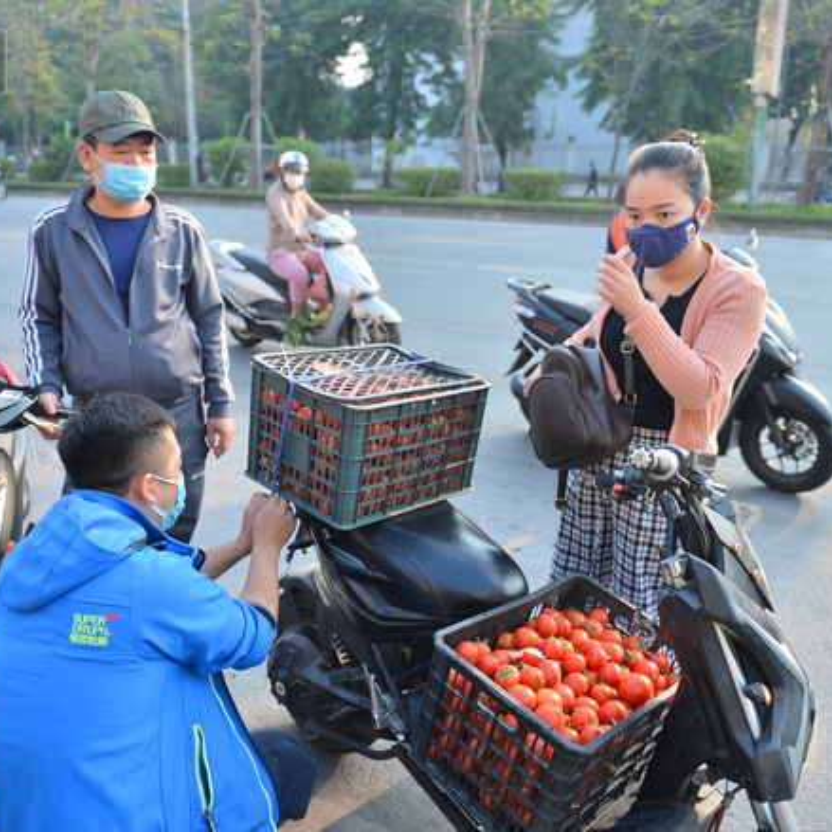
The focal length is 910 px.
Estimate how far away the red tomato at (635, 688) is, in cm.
196.5
